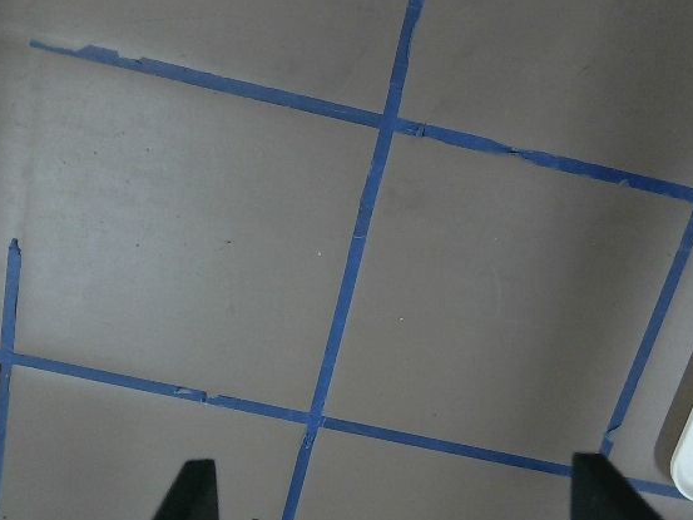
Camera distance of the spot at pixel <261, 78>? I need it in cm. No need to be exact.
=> 40 cm.
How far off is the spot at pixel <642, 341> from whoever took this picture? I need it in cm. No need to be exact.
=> 45 cm.
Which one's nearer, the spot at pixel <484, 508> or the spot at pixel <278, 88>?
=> The spot at pixel <278, 88>.
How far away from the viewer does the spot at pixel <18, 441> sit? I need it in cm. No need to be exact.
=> 47 cm.
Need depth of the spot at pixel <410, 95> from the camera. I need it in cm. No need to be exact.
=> 40 cm.
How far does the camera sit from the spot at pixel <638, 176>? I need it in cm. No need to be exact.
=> 42 cm.
